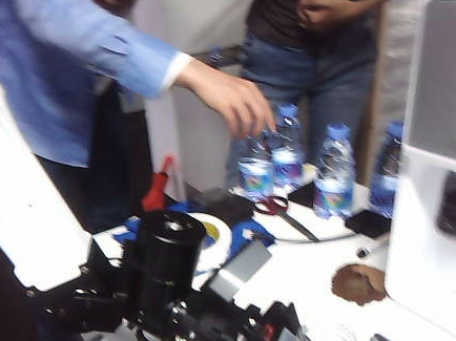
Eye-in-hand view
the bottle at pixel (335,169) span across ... 61 mm
